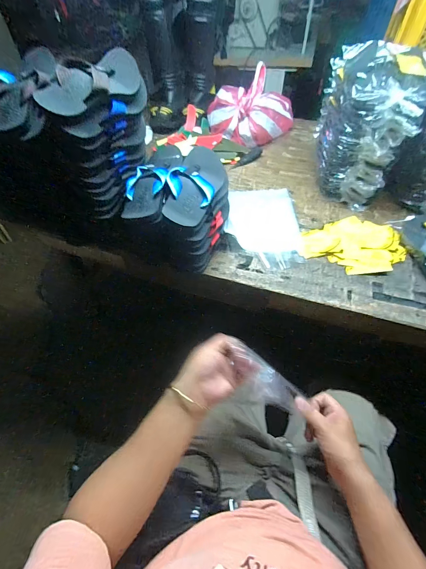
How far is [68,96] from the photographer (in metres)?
0.433

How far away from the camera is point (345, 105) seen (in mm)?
621

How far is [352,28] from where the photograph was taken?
1.613 meters

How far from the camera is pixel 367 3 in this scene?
1.555 meters

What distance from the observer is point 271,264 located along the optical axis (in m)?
0.593

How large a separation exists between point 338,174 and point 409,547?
2.326 feet

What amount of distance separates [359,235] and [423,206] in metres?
0.208

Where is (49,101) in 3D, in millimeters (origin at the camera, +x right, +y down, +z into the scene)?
(-257, -288, 425)

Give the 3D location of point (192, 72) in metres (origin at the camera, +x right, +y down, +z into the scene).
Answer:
(-0.077, -0.790, 1.008)

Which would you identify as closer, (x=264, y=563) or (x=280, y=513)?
(x=264, y=563)

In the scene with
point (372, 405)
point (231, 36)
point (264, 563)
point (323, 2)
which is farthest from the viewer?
point (231, 36)

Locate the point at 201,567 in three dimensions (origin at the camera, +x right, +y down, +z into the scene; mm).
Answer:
(-11, 269, 257)

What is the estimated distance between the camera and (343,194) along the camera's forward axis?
72.0cm

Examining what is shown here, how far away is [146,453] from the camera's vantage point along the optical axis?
0.365m

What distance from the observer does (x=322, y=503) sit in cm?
45.3

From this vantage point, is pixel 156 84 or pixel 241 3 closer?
pixel 156 84

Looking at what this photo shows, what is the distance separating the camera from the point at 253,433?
1.723 ft

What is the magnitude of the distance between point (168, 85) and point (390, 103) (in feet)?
2.574

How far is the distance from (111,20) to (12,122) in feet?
2.241

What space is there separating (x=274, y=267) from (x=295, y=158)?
50.8cm

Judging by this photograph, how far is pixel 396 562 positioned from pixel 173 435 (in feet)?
1.026

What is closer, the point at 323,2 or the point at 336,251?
the point at 336,251

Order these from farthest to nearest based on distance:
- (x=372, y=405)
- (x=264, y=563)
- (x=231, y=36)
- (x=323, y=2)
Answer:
(x=231, y=36)
(x=323, y=2)
(x=372, y=405)
(x=264, y=563)
